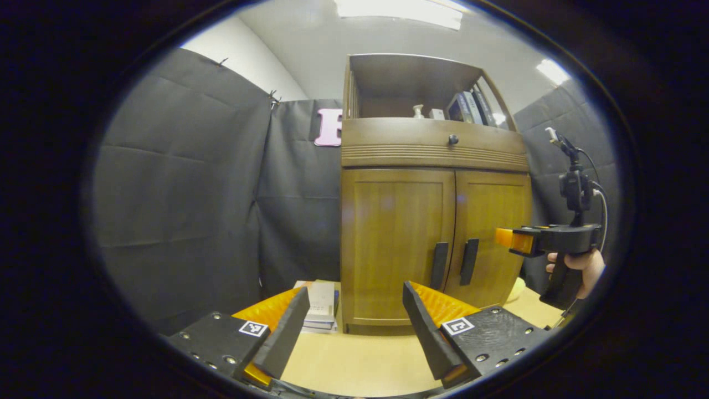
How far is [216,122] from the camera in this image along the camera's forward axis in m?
0.627

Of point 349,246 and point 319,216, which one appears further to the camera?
point 319,216

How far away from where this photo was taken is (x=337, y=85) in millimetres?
2187

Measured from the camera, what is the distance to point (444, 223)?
400mm

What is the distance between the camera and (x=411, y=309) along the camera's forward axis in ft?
0.367

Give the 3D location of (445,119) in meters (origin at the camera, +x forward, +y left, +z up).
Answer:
(0.693, -0.444, 0.456)

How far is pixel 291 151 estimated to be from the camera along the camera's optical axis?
103.4 centimetres

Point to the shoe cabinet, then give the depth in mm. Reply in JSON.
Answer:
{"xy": [432, 221], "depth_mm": 407}

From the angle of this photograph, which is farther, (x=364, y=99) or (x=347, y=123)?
(x=364, y=99)

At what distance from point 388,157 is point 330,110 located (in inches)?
35.77

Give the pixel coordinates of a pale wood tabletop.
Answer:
[354,359]

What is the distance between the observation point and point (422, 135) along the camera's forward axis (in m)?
0.410

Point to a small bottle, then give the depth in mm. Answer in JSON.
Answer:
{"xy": [419, 111], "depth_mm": 629}

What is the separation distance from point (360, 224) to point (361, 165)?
0.547 feet

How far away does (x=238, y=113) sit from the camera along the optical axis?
0.771 m

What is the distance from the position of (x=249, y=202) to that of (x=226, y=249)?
32.6cm

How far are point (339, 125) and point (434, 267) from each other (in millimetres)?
1059

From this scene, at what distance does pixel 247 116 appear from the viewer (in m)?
0.846

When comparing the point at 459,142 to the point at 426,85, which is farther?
the point at 426,85

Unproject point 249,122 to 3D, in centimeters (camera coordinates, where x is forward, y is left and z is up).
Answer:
(86.4, 66.3, 56.9)
